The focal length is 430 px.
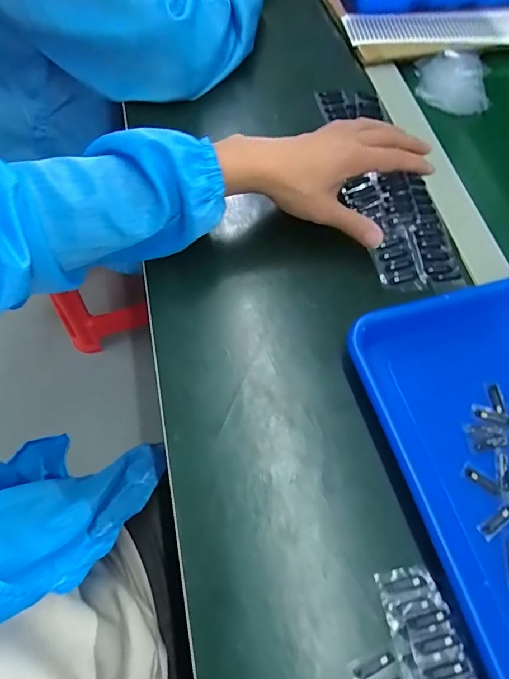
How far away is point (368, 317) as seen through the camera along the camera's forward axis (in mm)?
351

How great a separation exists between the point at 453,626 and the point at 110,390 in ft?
4.114

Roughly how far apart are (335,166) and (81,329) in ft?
2.913

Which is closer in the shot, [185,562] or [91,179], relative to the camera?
[185,562]

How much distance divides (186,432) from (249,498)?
0.227 ft

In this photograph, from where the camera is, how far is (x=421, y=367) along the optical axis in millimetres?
351

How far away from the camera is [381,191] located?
44.0 centimetres

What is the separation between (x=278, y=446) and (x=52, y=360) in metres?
1.184

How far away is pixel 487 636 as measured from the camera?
0.275 metres

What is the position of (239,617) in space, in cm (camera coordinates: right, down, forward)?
(-1.0, 18.2, 28.0)

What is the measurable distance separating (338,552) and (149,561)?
10.26 inches

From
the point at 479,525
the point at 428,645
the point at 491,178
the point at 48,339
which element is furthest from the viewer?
the point at 48,339

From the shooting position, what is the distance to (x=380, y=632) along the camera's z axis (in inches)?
10.94

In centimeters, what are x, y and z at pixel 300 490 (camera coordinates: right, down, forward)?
(3.4, 11.1, 31.5)

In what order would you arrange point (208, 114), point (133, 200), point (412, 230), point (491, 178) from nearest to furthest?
point (133, 200)
point (412, 230)
point (208, 114)
point (491, 178)

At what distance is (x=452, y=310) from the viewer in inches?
14.13

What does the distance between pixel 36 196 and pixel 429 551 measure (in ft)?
1.249

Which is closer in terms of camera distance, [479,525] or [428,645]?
[428,645]

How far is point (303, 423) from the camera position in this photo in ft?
1.116

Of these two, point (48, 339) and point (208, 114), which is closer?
point (208, 114)

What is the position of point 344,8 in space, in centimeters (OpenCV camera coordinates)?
(12.2, -44.8, 58.6)

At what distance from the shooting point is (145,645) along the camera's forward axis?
37.9cm

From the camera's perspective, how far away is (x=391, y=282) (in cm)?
39.9
